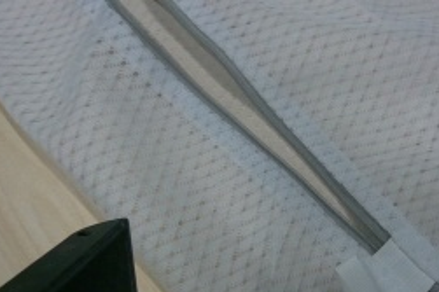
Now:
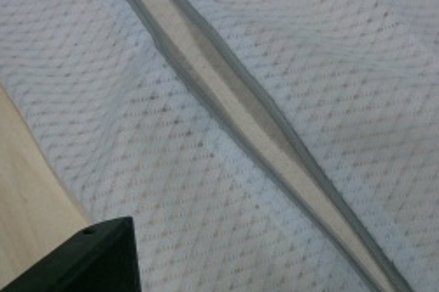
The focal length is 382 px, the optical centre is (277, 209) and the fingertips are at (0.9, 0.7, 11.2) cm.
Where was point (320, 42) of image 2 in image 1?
out of view
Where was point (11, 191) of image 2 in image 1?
out of view
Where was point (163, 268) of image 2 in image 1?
[131, 201]
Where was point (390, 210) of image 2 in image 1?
[336, 140]
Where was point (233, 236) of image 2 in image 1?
[195, 174]
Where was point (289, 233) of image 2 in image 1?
[247, 167]
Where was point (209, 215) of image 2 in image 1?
[172, 156]
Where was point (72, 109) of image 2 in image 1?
[34, 70]
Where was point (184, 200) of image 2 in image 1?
[147, 142]
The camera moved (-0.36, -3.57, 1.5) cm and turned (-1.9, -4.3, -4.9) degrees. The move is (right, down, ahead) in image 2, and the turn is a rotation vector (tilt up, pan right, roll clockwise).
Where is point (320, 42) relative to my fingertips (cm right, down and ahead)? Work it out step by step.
Same point in image 1: out of view, so can't triangulate
Estimated depth ≈ 17.7 cm
Right of the camera = (x − centre x) × depth / focal length = (320 − 277) × 17.7 / 382 = 2.0 cm
Down from the camera = (y − centre y) × depth / focal length = (42 − 209) × 17.7 / 382 = -7.7 cm
Offset = (right, down, depth) − fingertips = (2.0, -7.7, 17.7) − (0.9, 0.7, 11.2) = (1.1, -8.4, 6.5) cm
If I closed now, would that point be between the fingertips? no
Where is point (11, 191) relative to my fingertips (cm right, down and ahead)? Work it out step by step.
Same point in image 1: out of view, so can't triangulate
Estimated depth ≈ 16.5 cm
Right of the camera = (x − centre x) × depth / focal length = (11 − 277) × 16.5 / 382 = -11.5 cm
Down from the camera = (y − centre y) × depth / focal length = (191 − 209) × 16.5 / 382 = -0.8 cm
Offset = (right, down, depth) − fingertips = (-11.5, -0.8, 16.5) − (0.9, 0.7, 11.2) = (-12.4, -1.5, 5.3) cm
If I closed now, would that point be between the fingertips? no
